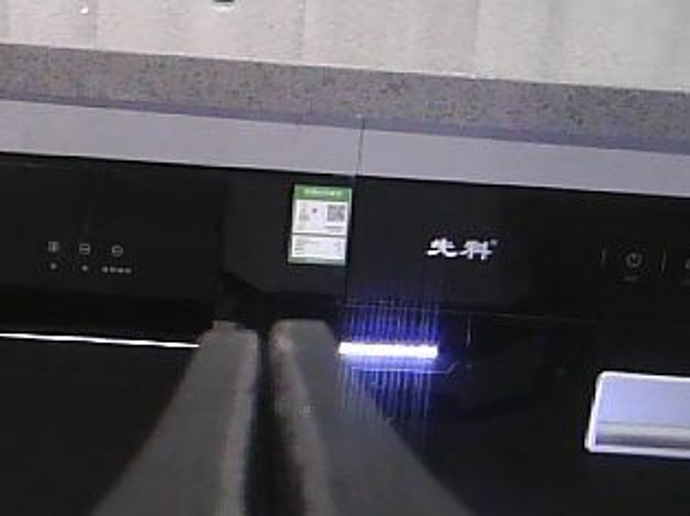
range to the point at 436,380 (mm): 916
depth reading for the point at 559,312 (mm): 897
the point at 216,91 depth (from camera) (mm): 783
